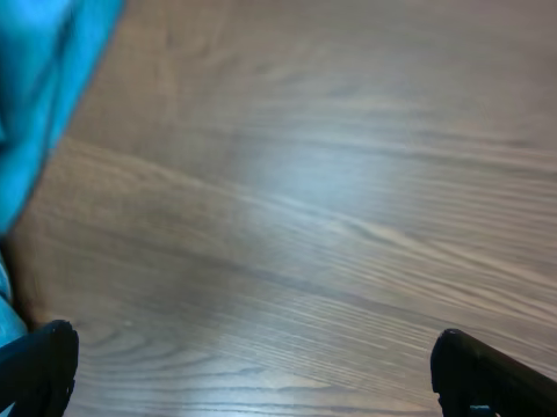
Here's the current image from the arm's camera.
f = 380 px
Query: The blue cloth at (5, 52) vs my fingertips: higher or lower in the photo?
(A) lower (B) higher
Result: B
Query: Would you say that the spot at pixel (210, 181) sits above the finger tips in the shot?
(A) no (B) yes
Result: B
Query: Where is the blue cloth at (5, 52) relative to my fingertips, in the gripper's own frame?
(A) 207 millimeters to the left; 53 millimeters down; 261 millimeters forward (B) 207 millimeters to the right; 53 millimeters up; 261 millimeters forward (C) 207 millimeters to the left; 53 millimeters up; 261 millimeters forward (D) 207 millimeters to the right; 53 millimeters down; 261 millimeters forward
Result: C
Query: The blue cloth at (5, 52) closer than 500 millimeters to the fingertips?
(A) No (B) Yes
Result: B
